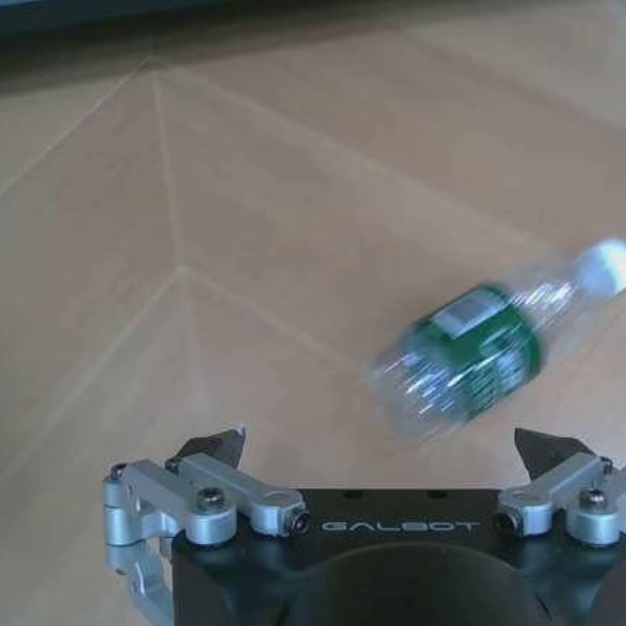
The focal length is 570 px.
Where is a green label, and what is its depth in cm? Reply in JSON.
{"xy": [481, 332], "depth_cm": 29.3}
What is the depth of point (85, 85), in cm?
43.3
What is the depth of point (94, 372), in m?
0.335
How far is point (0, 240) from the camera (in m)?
0.371
